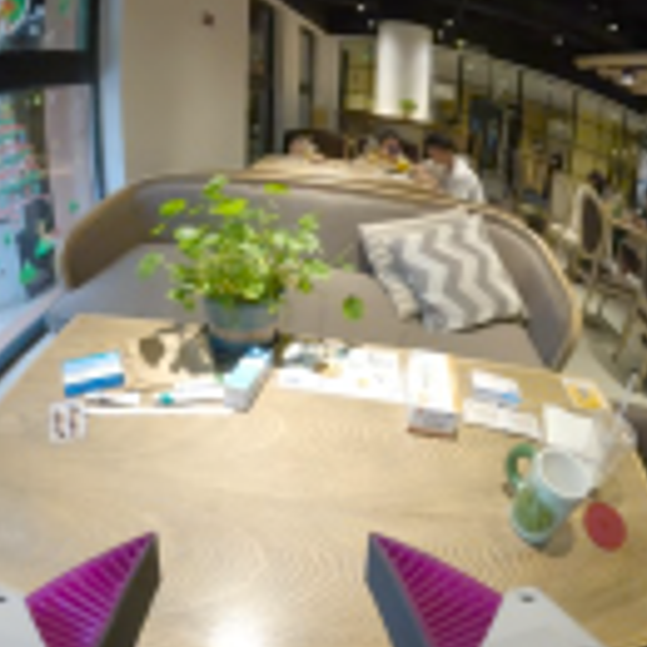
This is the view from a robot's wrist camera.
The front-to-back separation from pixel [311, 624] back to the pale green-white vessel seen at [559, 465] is 0.131 meters.
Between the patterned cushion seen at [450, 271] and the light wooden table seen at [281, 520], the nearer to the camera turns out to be the light wooden table.
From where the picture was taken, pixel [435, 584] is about 0.110 meters away.
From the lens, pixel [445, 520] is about 0.497 meters away.
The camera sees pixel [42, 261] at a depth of 1.445 meters.
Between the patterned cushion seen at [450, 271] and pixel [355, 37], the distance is 5.709 meters.
